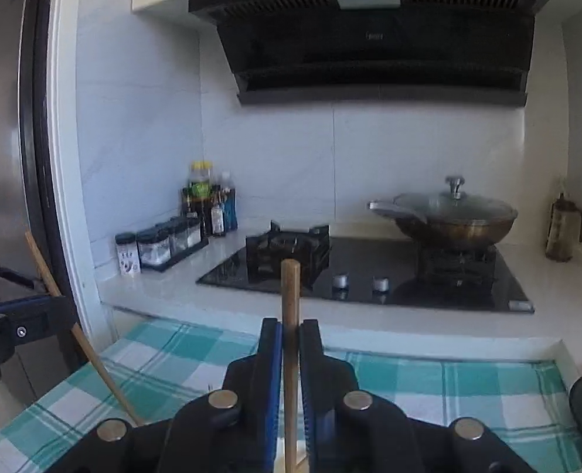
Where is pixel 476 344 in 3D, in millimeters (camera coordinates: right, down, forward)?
(326, 191, 552)

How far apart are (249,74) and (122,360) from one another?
0.85 meters

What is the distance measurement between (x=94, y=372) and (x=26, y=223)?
0.50 metres

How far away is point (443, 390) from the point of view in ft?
1.66

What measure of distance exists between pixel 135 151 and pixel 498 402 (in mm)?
1024

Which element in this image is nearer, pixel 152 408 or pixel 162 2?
pixel 152 408

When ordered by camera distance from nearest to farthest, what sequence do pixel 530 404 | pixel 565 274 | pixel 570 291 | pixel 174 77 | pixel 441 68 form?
pixel 530 404 < pixel 570 291 < pixel 565 274 < pixel 441 68 < pixel 174 77

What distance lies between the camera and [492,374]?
51.6cm

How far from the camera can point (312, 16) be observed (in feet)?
2.73

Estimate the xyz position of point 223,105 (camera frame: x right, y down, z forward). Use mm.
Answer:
(-239, -461, 1195)

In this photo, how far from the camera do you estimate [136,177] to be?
3.080ft

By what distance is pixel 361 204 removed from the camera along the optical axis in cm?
114.6

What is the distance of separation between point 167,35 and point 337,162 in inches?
27.39

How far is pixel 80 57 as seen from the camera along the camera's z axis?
673mm

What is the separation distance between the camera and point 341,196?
1.16 metres

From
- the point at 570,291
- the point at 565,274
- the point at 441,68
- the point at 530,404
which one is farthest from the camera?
the point at 441,68

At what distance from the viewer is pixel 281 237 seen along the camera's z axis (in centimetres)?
99.5

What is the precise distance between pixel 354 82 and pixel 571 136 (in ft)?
2.33

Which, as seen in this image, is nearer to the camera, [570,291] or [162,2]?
[570,291]

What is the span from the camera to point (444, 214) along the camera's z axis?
70.4cm

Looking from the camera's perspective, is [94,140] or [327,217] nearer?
[94,140]

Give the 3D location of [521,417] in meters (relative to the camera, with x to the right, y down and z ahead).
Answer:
(0.349, 0.273, 0.412)

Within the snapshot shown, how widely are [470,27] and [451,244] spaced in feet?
1.85
